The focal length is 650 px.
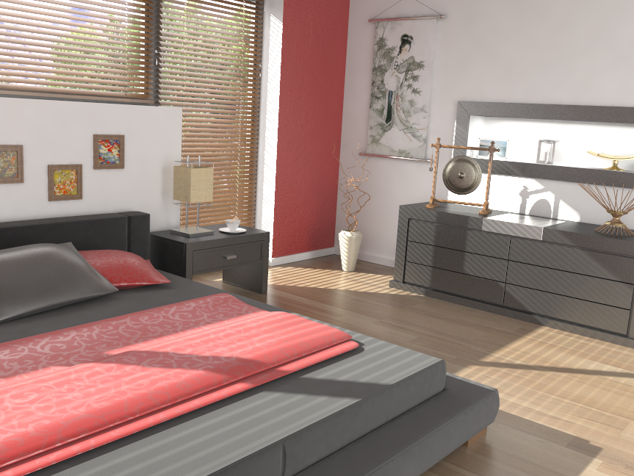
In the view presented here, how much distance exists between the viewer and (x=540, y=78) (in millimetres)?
4477

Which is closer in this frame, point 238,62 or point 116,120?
point 116,120

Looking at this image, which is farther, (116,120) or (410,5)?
(410,5)

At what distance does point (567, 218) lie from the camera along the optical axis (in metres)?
4.46

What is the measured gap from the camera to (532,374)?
324 cm

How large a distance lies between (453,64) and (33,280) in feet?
11.2

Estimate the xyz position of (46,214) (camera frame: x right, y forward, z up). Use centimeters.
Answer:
(-149, 360, 13)

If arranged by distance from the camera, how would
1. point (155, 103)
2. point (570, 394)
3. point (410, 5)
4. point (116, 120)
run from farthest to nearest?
1. point (410, 5)
2. point (155, 103)
3. point (116, 120)
4. point (570, 394)

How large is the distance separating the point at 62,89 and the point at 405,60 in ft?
8.54

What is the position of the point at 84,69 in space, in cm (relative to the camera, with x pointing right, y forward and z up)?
(-140, 391, 101)

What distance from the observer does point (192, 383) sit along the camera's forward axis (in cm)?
204

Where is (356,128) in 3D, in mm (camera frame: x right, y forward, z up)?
(336, 5522, 925)

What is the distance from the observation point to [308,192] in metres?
5.43

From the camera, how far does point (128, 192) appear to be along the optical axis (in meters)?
3.98

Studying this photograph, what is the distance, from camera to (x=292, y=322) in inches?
106

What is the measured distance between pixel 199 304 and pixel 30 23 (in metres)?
1.99

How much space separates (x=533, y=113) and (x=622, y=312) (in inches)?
59.9

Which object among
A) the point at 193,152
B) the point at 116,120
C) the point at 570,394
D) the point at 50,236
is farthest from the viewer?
the point at 193,152

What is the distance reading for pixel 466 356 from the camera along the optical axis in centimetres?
343

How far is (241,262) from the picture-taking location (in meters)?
4.20

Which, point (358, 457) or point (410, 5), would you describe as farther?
point (410, 5)

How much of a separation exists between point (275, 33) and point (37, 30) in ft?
5.97

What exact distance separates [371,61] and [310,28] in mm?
587
